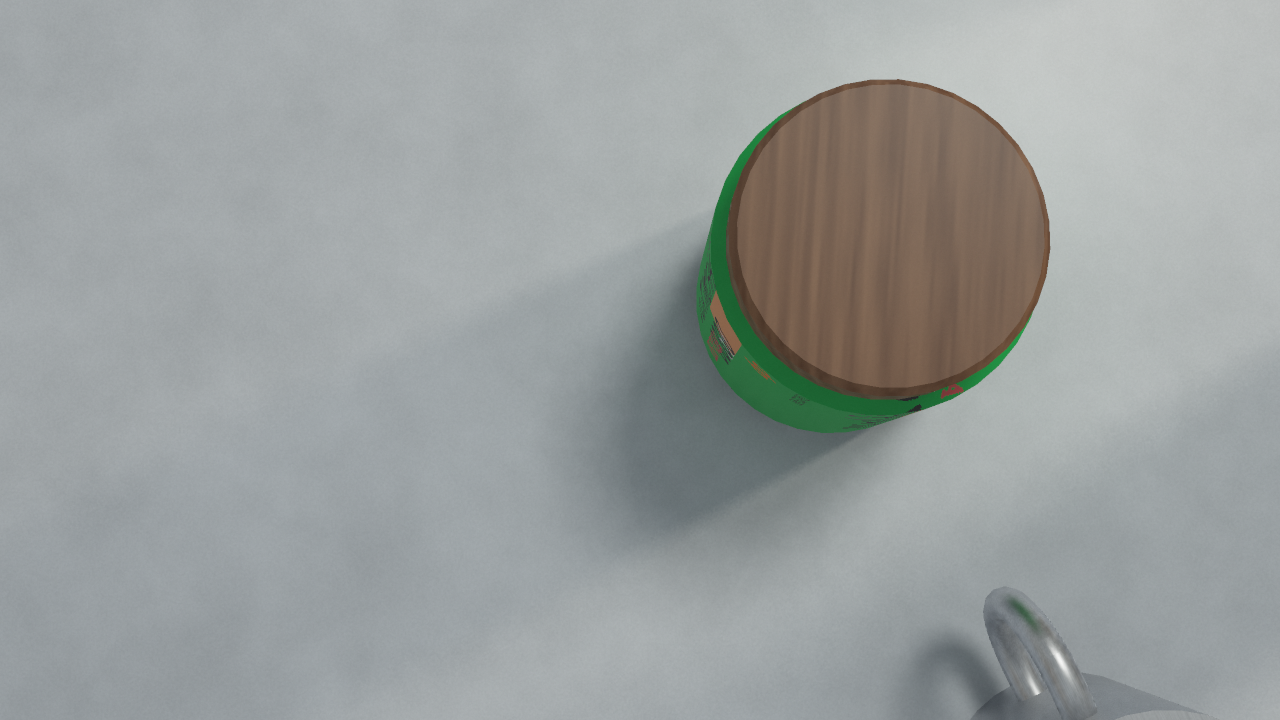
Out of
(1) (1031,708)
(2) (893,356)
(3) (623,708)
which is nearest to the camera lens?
(2) (893,356)

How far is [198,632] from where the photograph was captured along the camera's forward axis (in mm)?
464

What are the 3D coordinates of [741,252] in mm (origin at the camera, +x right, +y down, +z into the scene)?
(25, -27, 357)

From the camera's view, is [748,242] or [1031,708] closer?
[748,242]

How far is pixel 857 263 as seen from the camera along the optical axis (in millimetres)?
356

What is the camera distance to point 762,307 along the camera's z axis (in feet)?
1.166

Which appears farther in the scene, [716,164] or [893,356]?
[716,164]

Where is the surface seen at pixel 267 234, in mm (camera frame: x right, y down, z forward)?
(-123, -42, 477)

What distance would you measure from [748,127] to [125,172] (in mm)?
208

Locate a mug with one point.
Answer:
[1056,673]

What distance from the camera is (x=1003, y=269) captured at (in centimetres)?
35.6

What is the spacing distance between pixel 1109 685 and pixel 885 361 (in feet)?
0.479

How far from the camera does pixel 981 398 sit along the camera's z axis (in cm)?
47.3

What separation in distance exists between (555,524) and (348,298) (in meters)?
0.101

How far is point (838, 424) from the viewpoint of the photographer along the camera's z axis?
419 millimetres

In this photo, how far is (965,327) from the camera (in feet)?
1.164

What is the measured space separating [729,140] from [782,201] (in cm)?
12.8

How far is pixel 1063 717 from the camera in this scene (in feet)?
1.285
